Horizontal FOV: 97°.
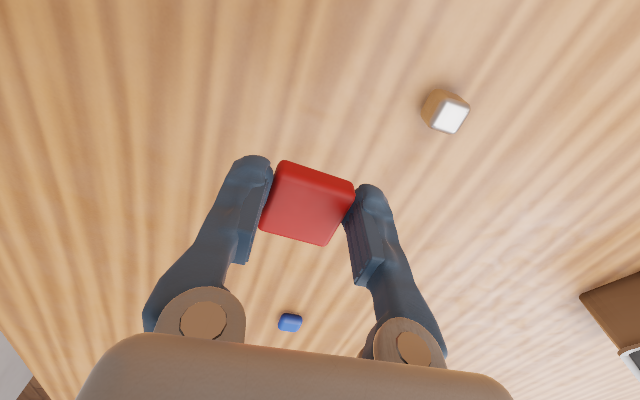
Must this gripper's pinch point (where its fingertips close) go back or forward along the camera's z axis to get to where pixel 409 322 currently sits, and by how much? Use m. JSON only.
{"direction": "back", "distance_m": 0.047}

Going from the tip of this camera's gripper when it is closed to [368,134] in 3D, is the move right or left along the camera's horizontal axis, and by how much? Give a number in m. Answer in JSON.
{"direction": "right", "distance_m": 0.047}

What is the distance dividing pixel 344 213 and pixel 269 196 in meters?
0.032

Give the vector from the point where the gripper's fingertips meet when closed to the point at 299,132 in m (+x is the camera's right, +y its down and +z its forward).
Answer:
(-0.013, -0.056, 0.123)

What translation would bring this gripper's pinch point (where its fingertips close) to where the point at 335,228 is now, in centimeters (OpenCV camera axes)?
(1.1, 1.6, 0.1)

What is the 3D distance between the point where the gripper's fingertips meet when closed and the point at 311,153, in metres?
0.142

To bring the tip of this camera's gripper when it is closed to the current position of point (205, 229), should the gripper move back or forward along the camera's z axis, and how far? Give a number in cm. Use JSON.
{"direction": "back", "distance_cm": 4.2}

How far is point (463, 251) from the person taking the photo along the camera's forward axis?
0.341 m

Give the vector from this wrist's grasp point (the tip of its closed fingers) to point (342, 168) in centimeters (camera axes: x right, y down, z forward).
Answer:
(2.6, -2.7, 14.6)

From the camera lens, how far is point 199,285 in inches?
2.68

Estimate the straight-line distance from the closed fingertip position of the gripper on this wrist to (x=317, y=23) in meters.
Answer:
0.141

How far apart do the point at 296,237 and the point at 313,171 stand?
3.2cm

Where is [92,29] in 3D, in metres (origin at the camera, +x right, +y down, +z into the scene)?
(-0.159, -0.119, 0.198)

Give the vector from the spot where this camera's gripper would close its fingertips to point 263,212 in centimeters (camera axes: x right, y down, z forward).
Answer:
(-1.9, 0.8, -0.4)

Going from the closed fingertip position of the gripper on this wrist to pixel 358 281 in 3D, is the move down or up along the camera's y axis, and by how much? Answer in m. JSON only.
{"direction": "down", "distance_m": 0.032}

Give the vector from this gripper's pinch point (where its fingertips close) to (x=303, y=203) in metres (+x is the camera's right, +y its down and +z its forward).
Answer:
(-0.002, 0.004, -0.008)

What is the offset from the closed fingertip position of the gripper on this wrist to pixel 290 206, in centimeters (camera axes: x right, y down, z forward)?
(-0.7, 0.6, -0.7)

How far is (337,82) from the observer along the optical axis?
0.221m

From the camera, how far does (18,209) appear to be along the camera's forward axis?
0.296 m

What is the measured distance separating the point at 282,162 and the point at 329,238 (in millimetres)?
41
